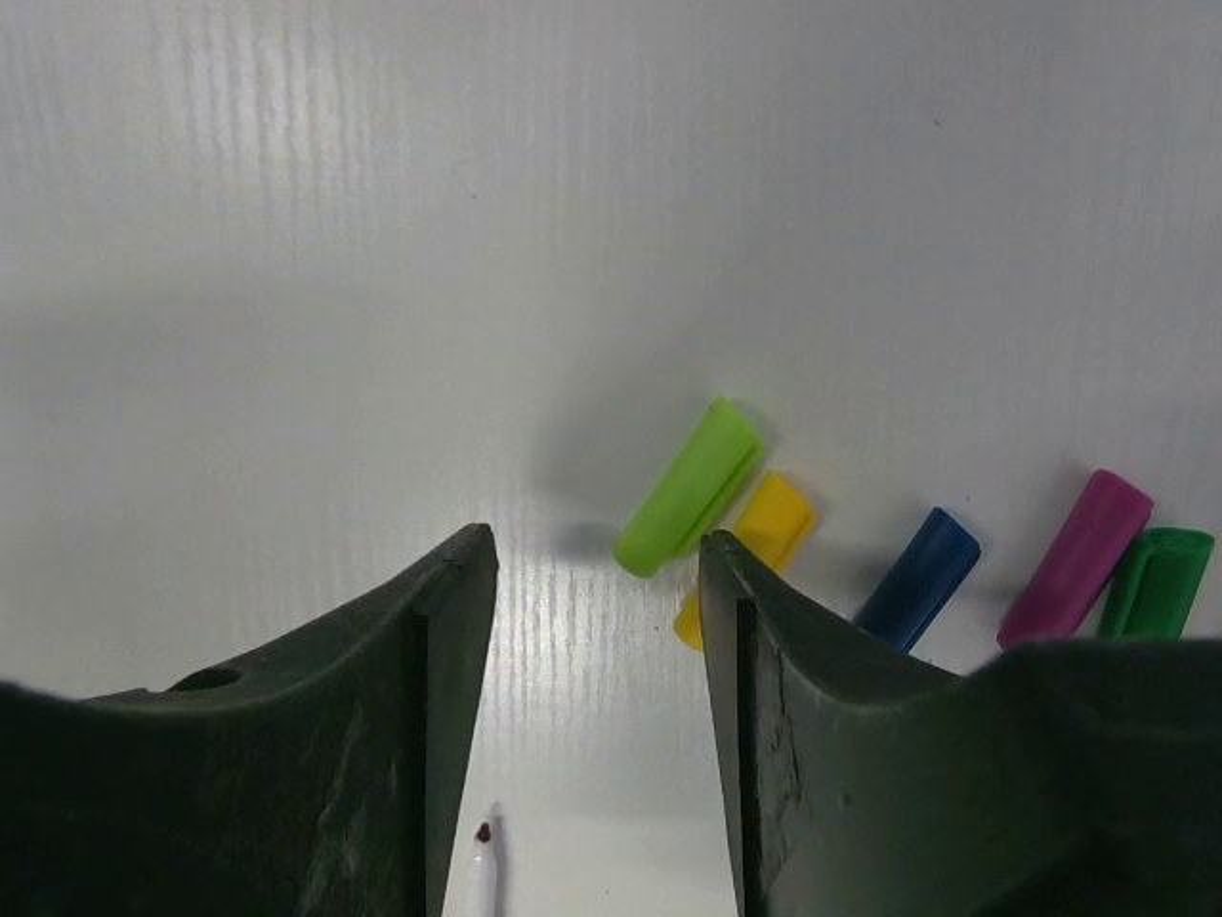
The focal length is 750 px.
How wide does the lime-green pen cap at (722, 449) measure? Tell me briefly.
Roughly 0.015 meters.

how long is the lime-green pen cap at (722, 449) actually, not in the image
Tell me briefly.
Looks like 0.041 meters.

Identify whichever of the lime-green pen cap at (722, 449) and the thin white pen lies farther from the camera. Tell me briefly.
the thin white pen

